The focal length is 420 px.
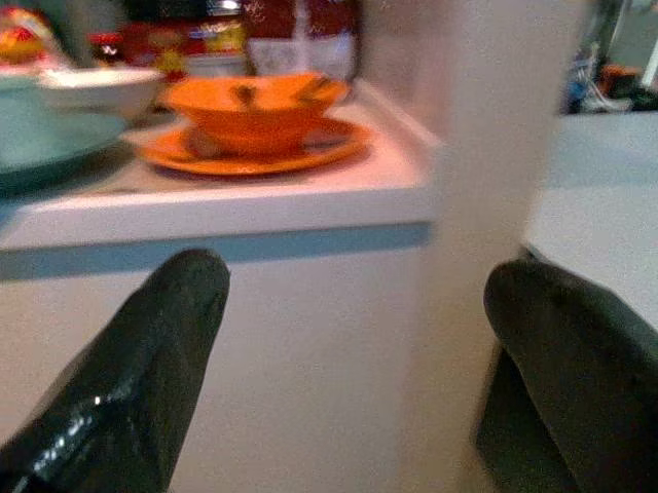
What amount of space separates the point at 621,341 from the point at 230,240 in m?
0.294

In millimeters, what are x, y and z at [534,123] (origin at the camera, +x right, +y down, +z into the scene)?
(153, -89, 308)

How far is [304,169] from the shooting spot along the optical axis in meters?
0.355

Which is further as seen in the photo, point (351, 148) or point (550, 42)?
point (351, 148)

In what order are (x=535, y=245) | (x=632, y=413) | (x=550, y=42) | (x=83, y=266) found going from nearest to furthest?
(x=632, y=413), (x=550, y=42), (x=83, y=266), (x=535, y=245)

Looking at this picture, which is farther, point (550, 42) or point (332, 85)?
point (332, 85)

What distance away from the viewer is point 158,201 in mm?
309

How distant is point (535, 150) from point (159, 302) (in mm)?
321

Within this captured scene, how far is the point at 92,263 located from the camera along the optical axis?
0.327 m

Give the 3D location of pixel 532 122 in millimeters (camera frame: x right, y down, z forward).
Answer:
(151, -89, 307)

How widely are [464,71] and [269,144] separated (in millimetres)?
171

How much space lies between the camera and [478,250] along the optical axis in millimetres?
362

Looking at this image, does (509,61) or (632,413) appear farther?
(509,61)

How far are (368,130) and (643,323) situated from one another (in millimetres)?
360

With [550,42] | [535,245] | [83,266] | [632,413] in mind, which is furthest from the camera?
[535,245]

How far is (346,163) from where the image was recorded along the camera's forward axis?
36.8cm

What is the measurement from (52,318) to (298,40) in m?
0.456

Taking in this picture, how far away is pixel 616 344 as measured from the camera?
2.51 inches

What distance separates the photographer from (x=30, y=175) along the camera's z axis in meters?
0.303

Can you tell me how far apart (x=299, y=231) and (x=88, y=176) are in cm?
19.6

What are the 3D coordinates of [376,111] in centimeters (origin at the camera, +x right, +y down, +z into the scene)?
(5.8, -16.2, 51.3)

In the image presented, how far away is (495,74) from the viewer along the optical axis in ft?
0.947

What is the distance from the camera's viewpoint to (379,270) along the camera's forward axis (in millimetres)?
365
